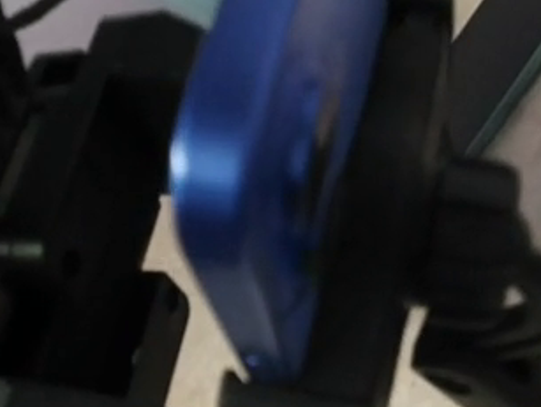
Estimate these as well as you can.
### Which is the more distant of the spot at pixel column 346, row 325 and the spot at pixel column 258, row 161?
The spot at pixel column 346, row 325.

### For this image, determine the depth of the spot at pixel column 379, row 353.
Roughly 129 mm.

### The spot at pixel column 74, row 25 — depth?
Roughly 820 mm.

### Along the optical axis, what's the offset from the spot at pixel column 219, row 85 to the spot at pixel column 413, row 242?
Roughly 60 mm.

